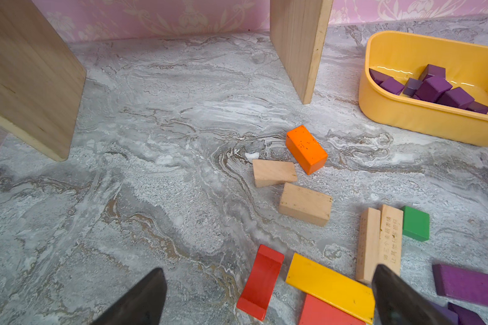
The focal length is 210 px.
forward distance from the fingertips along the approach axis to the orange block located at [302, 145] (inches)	8.0
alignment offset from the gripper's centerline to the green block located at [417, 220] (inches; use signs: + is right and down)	(7.0, 3.6)
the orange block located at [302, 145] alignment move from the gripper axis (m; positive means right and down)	(0.045, 0.030)
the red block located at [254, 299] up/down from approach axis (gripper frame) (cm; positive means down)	12.6
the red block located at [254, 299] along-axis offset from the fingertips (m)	0.065
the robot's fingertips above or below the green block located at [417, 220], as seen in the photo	below
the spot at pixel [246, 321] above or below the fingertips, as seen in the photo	below
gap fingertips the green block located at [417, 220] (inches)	9.4
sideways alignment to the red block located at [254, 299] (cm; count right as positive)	-1.5
